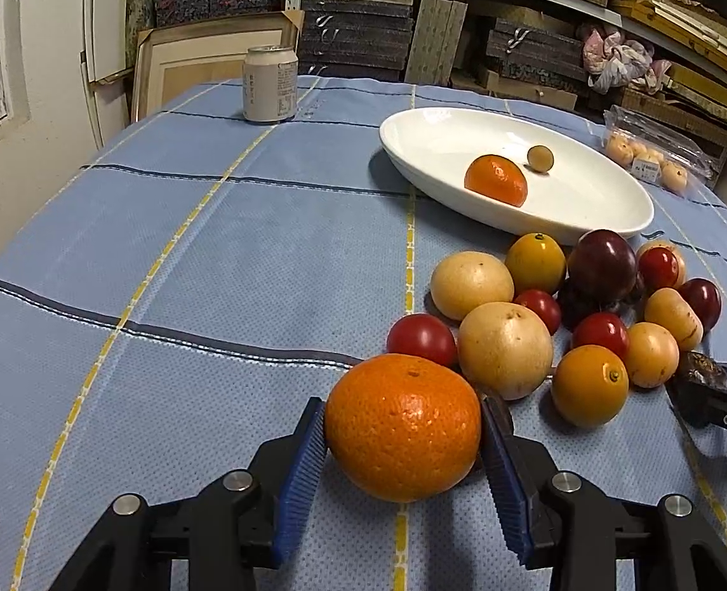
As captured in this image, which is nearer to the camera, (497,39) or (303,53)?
(497,39)

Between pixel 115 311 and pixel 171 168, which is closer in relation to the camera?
pixel 115 311

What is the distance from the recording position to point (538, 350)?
0.501 ft

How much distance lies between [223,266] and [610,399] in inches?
8.49

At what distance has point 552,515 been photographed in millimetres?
64

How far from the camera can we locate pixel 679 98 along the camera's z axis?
953 mm

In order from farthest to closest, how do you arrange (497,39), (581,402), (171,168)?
(497,39)
(171,168)
(581,402)

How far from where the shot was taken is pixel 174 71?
1.13 metres

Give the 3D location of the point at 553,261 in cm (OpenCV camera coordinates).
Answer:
(10.5, -2.0, 19.8)

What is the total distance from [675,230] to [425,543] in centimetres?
41.3

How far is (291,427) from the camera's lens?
15.4cm

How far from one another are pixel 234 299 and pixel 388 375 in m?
0.13

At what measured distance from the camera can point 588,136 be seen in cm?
52.1

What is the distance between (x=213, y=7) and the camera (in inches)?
43.65

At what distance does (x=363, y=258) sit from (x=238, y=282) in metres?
0.08

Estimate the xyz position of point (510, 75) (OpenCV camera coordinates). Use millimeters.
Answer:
(498, -784, 1151)

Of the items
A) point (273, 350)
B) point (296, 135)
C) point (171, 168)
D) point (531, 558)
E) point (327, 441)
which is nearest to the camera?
point (531, 558)

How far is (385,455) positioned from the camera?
0.314ft

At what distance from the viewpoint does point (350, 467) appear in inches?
4.00

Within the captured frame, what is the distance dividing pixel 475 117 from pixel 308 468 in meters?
0.42

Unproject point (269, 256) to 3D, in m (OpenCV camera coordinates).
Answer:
(-0.058, -0.024, 0.234)

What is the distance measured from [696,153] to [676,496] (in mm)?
571
